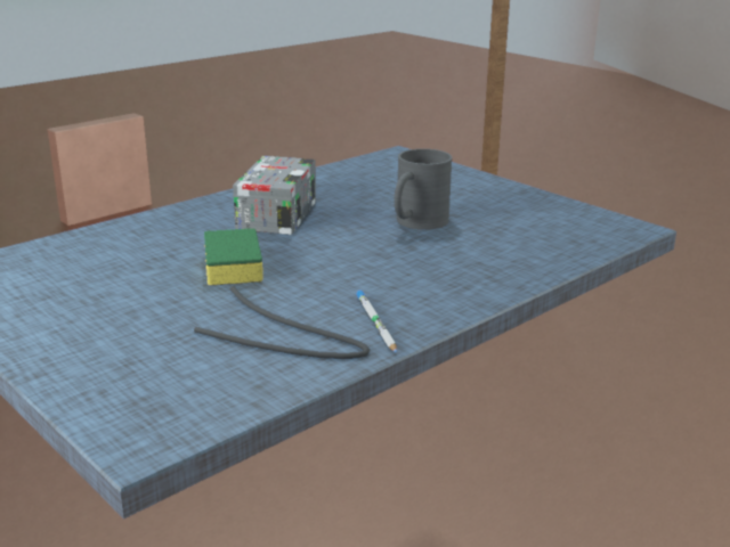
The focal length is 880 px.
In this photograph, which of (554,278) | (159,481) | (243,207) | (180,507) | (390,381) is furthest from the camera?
(180,507)

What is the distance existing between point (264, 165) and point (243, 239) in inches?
7.60

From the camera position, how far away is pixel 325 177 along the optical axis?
1.392m

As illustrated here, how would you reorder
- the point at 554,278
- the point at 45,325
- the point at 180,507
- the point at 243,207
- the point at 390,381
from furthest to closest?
the point at 180,507, the point at 243,207, the point at 554,278, the point at 45,325, the point at 390,381

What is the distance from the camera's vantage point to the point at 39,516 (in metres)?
1.805

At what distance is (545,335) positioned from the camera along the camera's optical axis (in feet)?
8.295

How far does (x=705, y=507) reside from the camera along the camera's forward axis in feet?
6.065

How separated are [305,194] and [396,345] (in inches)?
15.50

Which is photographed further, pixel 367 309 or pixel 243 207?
pixel 243 207

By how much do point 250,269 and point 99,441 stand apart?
12.94 inches

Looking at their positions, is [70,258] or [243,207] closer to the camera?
[70,258]

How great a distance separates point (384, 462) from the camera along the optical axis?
78.02 inches

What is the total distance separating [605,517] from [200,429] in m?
1.283

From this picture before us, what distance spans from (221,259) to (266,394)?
25.4 centimetres

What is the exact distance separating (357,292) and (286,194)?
0.217 m

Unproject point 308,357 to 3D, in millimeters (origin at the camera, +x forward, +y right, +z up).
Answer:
(878, -56, -83)

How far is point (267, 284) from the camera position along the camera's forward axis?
1.031m

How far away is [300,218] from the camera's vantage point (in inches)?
47.55

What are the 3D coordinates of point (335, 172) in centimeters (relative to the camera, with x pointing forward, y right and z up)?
(141.3, -4.6, 16.1)

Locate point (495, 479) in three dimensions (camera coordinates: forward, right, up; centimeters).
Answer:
(192.9, 28.5, -44.9)

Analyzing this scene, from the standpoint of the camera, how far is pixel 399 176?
46.66 inches

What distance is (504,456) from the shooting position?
2.005m

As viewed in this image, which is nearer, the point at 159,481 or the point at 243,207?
the point at 159,481
